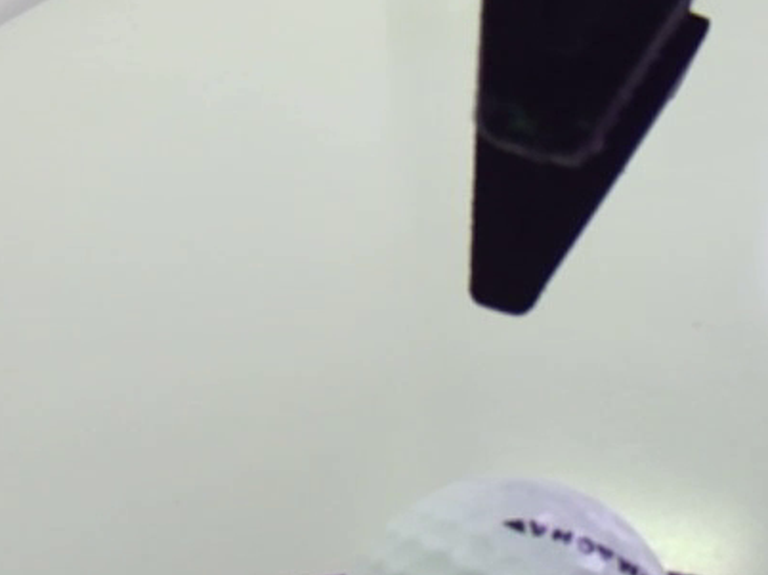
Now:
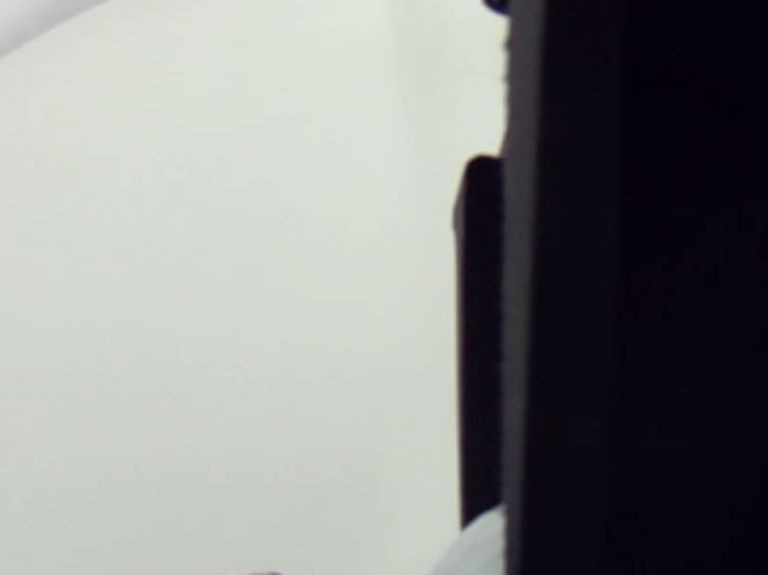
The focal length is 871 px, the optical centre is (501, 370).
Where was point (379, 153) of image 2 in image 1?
[374, 116]
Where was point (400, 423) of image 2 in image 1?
[391, 361]
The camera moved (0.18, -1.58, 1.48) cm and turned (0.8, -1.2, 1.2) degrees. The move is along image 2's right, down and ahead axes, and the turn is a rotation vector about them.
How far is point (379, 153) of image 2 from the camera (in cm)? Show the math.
Same point in image 1: (374, 116)
Lens distortion: too large to triangulate
Estimated depth ≈ 43.1 cm
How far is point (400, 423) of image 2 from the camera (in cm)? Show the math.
Same point in image 1: (391, 361)
Lens distortion: small
Corrected for the turn = (391, 361) rotated by (-0.8, 1.2, -1.2) degrees = (409, 375)
Shift in y = 375 - 423 = -48 px
Pixels from centre = 375 - 370 = 5 px
Depth = (focal length · move down - pixels from centre · move ahead) / shift = (871 · (-1.58) - 5 · 1.48) / (-48) = (-1376.18 - 7.4) / (-48) = -1383.58 / (-48) = 28.8 cm
